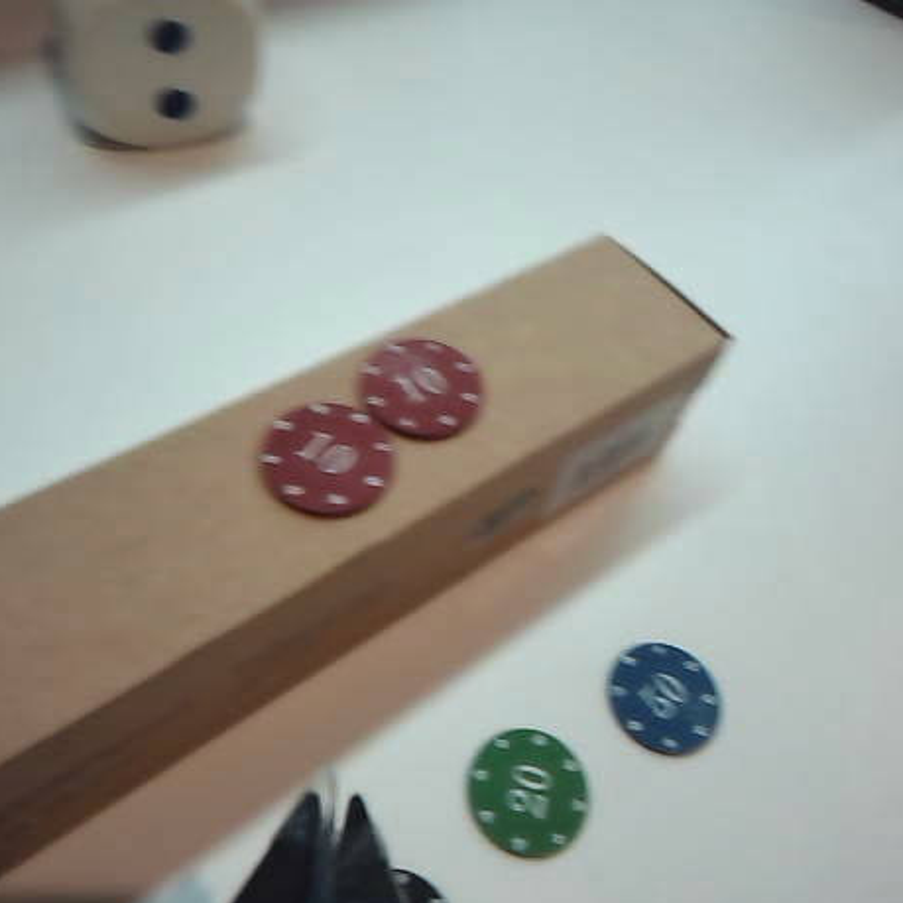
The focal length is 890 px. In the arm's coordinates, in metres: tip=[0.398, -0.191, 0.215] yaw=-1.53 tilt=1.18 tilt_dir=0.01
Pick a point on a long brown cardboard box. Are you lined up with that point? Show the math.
Long brown cardboard box: pixel (107, 630)
Going straight down, the gripper lands: below the image
Offset right in the image ≈ -0.058 m
Offset up in the image ≈ 0.075 m
Image right, in the arm's axes = (cos(yaw), sin(yaw)) = (cos(-1.53), sin(-1.53)) = (0.041, -0.999)
Image up, in the arm's axes = (-sin(yaw), cos(yaw)) = (0.999, 0.041)
Move = offset right · image right + offset up · image up = -0.058 · (0.041, -0.999) + 0.075 · (0.999, 0.041) = (0.073, 0.061) m
Target = tip + move = (0.398, -0.191) + (0.073, 0.061) = (0.471, -0.130) m
Length of the move = √(0.073² + 0.061²) = 0.095 m
Lined up (within 0.02 m)? 0.095 ≥ 0.02, so no
